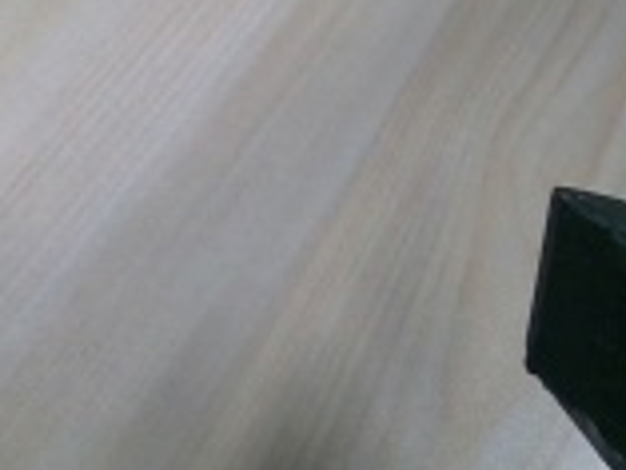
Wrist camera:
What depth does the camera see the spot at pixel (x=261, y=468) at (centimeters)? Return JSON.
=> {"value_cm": 13.9}
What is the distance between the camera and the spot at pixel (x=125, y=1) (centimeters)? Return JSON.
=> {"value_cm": 18.0}
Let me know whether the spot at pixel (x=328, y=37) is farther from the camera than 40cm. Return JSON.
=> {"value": false}
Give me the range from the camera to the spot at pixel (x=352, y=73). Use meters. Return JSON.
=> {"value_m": 0.178}
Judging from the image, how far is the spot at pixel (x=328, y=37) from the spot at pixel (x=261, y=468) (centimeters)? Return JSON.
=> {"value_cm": 9.0}
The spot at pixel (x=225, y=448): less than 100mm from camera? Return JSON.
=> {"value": false}
